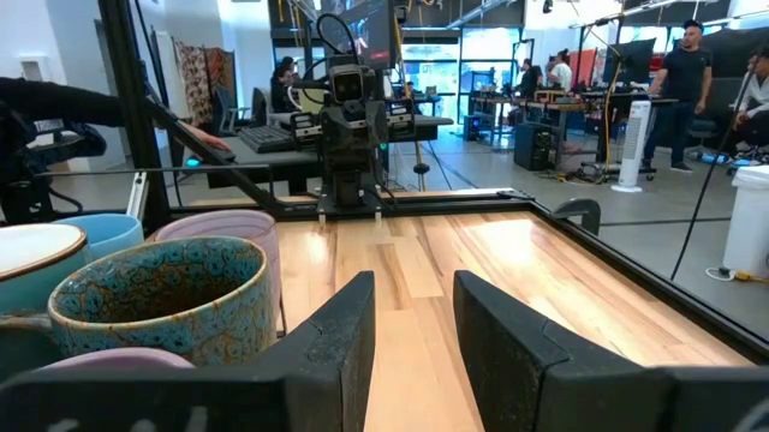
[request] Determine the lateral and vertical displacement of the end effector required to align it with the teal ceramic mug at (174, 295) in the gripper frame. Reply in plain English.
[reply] Shift 14.2 centimeters to the left and 7.6 centimeters down.
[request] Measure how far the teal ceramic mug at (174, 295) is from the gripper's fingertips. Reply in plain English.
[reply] 20.0 centimeters from the fingertips.
